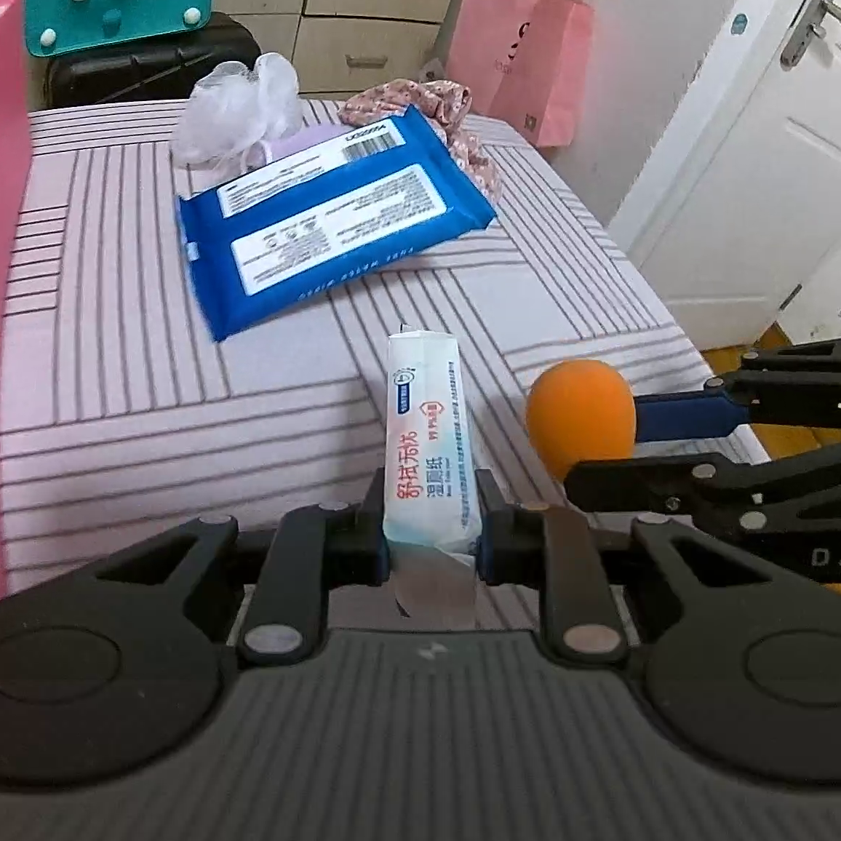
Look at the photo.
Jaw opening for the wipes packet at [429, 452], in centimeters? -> 2.1 cm
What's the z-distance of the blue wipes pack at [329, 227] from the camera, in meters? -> 0.220 m
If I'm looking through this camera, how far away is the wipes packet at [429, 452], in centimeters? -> 12.8 cm
